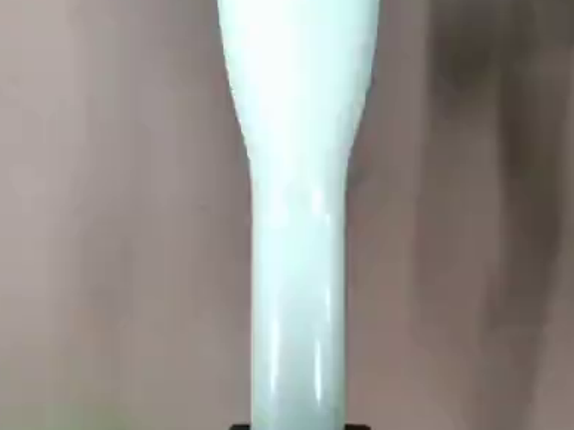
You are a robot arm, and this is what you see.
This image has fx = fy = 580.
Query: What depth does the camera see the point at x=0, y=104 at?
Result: Around 341 mm.
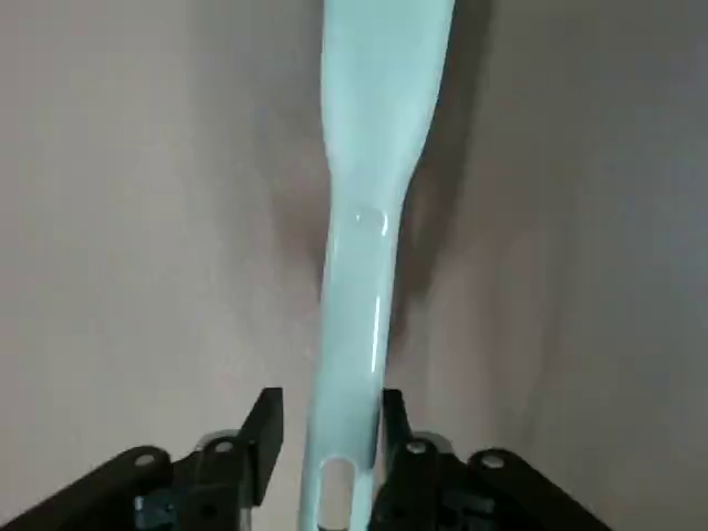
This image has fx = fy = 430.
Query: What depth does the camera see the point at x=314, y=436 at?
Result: Around 143 mm.
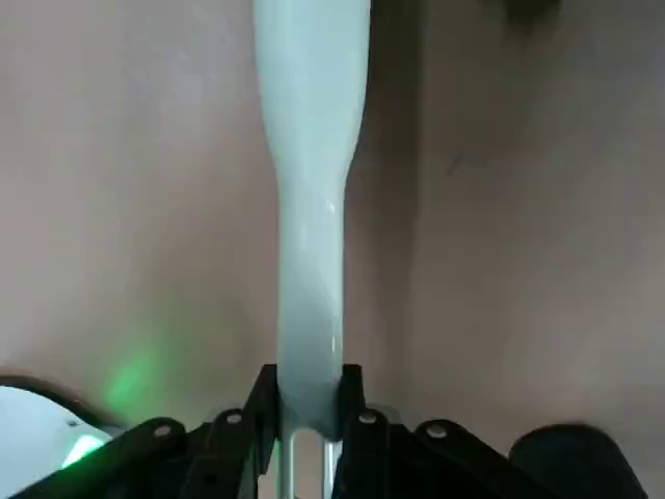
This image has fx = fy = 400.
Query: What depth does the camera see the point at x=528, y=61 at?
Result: Around 212 mm.
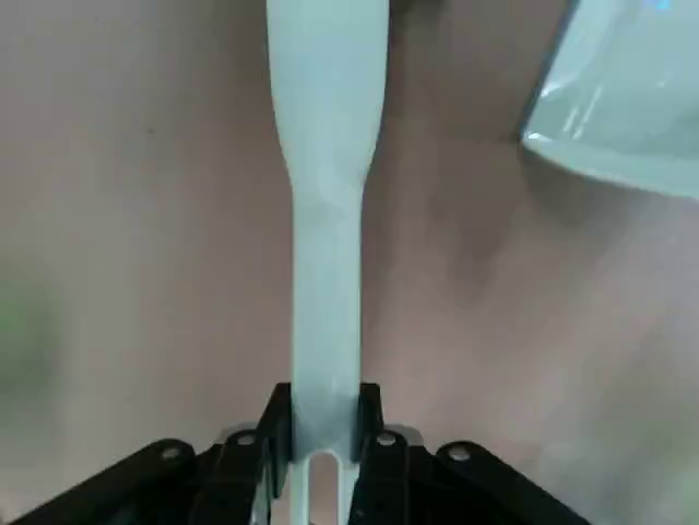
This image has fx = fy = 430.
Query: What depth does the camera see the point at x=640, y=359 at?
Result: Around 281 mm.
